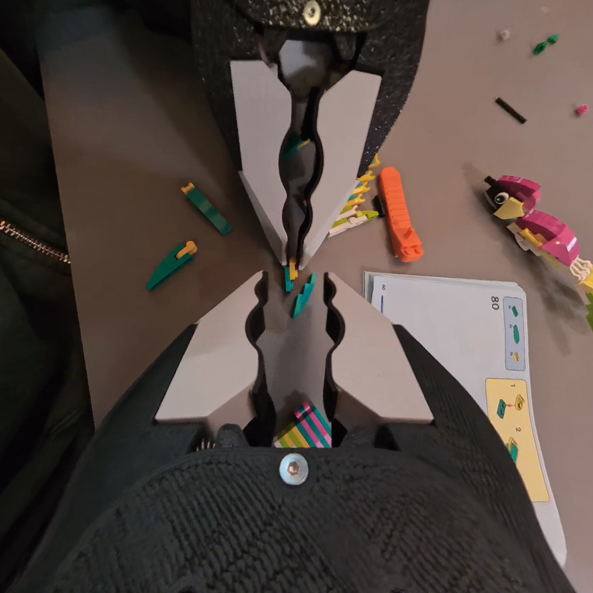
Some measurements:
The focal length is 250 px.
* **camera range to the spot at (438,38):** 21.8 cm
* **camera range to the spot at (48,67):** 16.4 cm
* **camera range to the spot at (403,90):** 10.6 cm
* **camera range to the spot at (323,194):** 13.0 cm
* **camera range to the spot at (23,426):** 15.1 cm
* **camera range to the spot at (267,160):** 12.0 cm
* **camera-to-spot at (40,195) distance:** 15.6 cm
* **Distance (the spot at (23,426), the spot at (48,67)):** 23.0 cm
